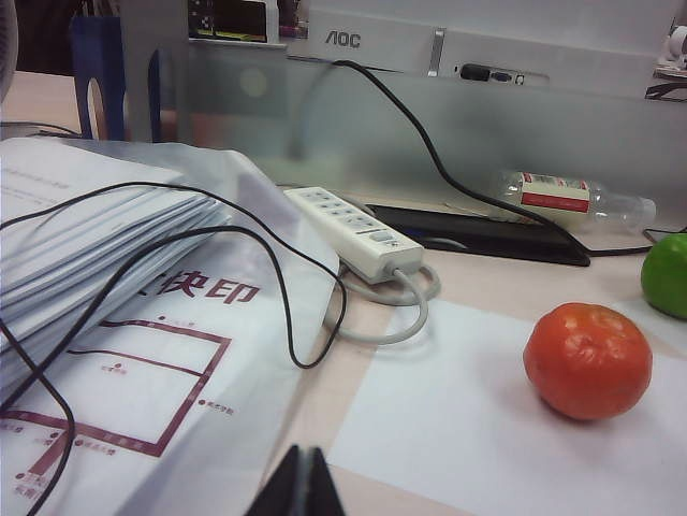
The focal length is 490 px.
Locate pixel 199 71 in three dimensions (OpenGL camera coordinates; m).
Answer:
(-0.196, 0.240, -0.625)

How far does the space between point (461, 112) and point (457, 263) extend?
217 mm

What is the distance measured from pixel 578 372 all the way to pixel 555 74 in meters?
0.566

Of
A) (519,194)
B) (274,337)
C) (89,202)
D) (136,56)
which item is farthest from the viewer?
(519,194)

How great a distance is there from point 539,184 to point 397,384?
368 mm

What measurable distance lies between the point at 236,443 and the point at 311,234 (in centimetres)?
20.7

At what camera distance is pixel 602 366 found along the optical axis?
0.985 ft

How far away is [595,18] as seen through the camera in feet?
2.265

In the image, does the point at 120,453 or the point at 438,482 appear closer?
the point at 120,453

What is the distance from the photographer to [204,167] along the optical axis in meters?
0.494

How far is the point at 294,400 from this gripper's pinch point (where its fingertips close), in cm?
24.1

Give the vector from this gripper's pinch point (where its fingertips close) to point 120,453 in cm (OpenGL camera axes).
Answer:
(-10.9, -6.1, -15.5)

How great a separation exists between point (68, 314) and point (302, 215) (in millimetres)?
213

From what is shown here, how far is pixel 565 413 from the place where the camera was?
329mm

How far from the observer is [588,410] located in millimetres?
314

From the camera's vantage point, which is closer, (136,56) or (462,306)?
(462,306)

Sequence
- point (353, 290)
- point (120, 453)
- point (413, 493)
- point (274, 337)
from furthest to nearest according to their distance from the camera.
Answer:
point (353, 290), point (274, 337), point (413, 493), point (120, 453)

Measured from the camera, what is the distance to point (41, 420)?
25.8cm

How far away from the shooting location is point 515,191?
60.3 cm

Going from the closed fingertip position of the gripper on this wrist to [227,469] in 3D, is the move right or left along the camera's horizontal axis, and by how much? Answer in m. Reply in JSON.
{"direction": "left", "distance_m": 0.059}

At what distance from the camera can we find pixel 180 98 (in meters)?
0.618

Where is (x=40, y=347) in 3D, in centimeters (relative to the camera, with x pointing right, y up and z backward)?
(-18.3, -5.2, -28.6)

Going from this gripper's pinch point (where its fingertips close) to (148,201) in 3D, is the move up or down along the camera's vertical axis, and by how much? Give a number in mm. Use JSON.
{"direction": "up", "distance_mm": 83}

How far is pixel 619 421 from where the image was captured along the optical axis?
338 millimetres

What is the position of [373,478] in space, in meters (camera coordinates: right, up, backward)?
(0.012, -0.126, -0.280)

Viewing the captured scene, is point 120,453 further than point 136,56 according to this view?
No

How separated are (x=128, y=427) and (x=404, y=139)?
0.496 metres
